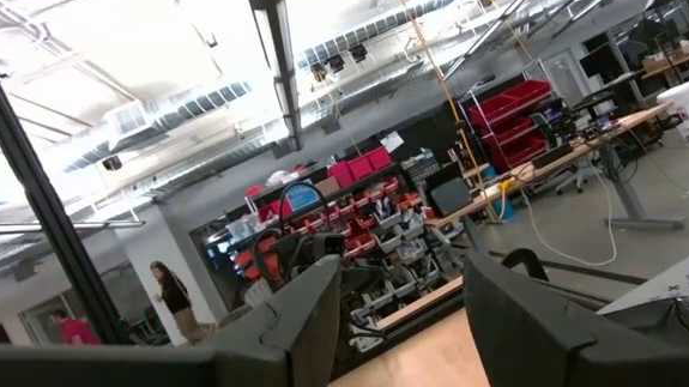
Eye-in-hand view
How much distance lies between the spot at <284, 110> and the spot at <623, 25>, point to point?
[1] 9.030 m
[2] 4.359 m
2
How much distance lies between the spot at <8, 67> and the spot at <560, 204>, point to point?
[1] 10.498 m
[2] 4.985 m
2
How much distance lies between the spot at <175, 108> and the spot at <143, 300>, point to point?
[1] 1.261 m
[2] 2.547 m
2
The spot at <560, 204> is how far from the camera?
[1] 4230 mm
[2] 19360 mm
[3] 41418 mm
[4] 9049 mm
1
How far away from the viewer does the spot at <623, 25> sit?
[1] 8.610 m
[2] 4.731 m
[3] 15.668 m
2
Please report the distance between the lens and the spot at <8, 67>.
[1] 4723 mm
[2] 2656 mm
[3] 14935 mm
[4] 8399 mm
2
